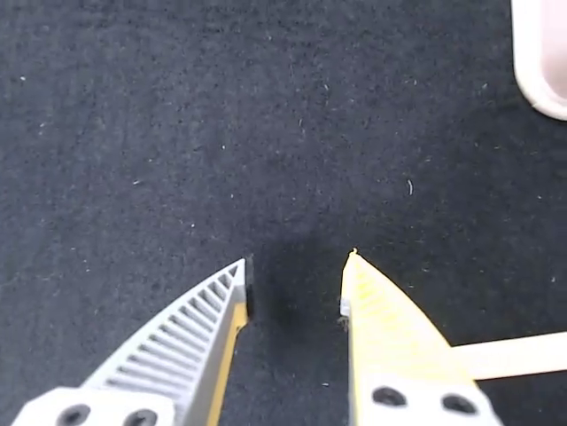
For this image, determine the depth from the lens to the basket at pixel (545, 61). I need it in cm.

I'd estimate 13.9 cm.

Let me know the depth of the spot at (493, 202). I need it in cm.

It's about 14.2 cm away.

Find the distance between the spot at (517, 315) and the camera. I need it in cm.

Around 13.9 cm.

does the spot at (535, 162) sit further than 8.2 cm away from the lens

yes

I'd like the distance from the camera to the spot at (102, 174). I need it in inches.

It's about 5.9 in away.

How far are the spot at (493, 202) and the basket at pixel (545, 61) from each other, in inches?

I'd say 2.0 in.

